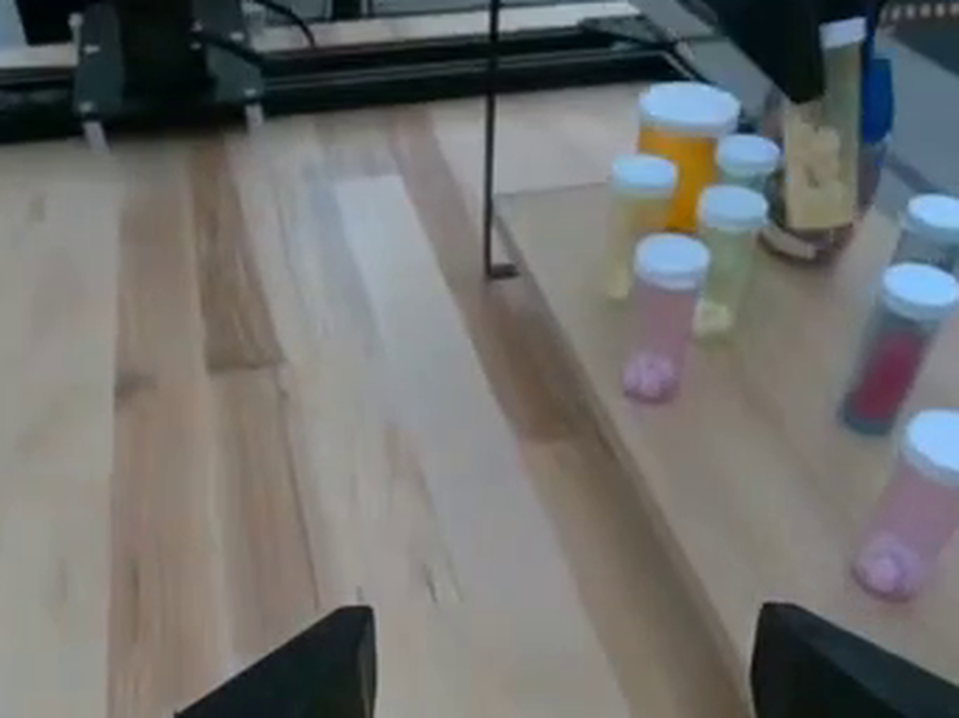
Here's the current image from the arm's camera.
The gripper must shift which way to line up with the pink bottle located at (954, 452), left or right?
right
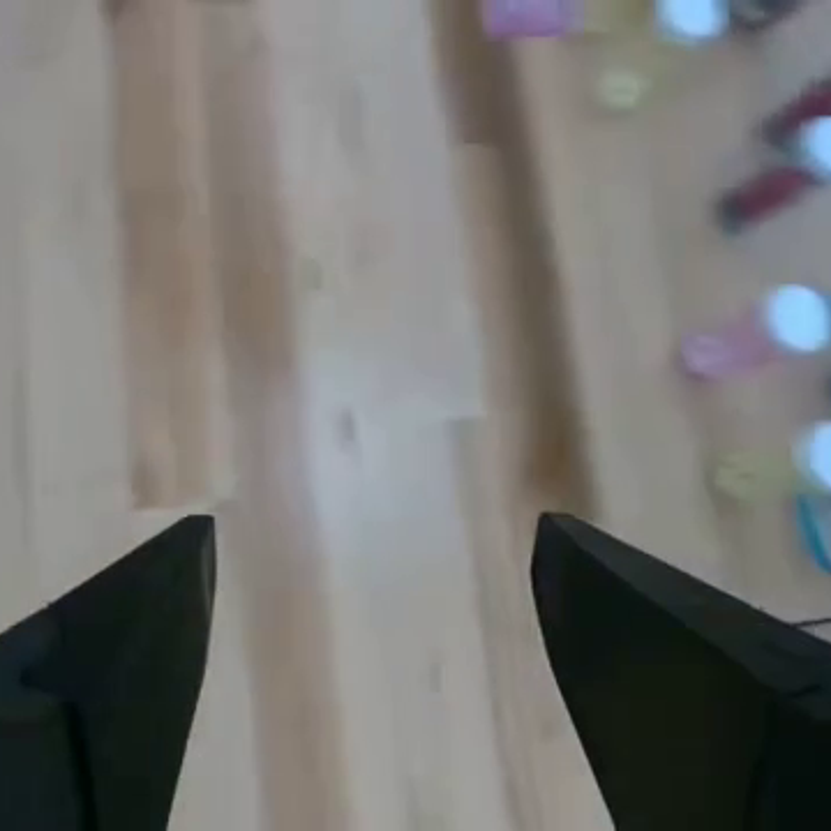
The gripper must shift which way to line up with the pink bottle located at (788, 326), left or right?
right
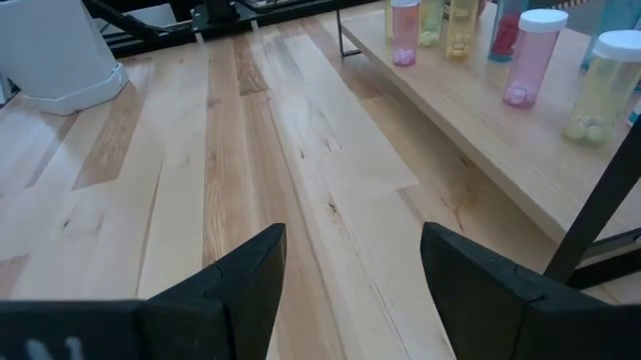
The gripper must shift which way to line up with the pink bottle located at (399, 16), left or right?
right
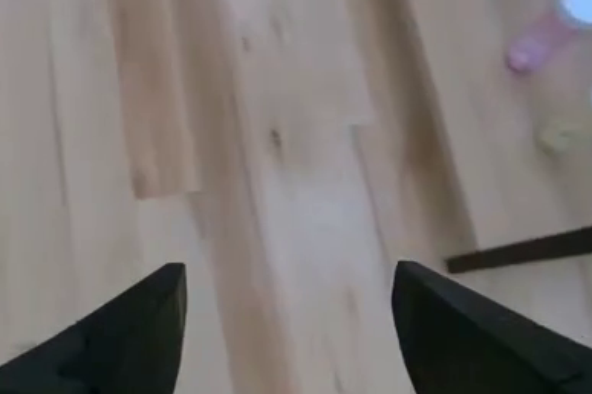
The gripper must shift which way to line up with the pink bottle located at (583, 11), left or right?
right
